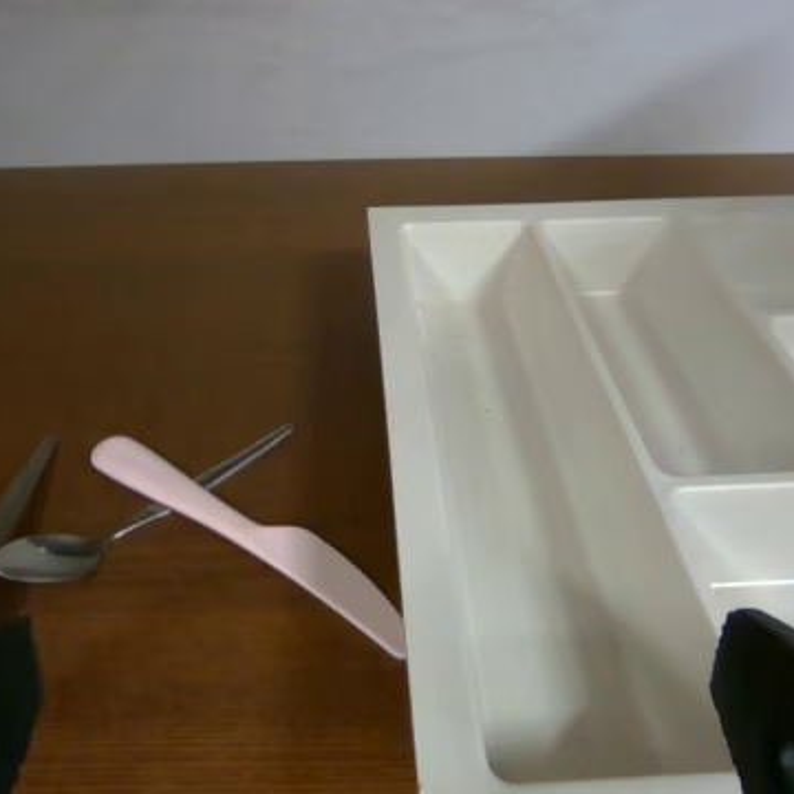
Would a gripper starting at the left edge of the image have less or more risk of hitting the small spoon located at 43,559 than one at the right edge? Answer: more
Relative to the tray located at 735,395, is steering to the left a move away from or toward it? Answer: away from
